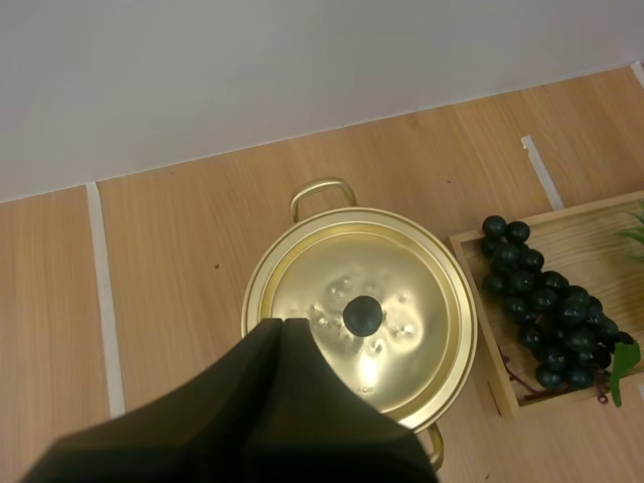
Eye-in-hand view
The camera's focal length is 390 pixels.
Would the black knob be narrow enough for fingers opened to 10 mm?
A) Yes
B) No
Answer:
B)
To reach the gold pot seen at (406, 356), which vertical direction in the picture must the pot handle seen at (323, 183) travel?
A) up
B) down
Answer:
B)
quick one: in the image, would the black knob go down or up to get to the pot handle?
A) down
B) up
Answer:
B)
